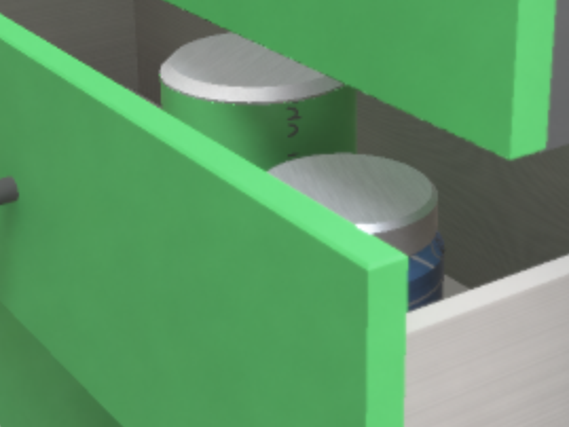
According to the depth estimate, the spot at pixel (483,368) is 14.1 inches from the camera.
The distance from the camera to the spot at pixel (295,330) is 14.0 inches.
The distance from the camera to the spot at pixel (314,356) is 13.8 inches.
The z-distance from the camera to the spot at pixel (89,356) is 19.3 inches.
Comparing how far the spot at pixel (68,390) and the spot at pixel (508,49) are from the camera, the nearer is the spot at pixel (508,49).
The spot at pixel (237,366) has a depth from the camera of 15.4 inches.
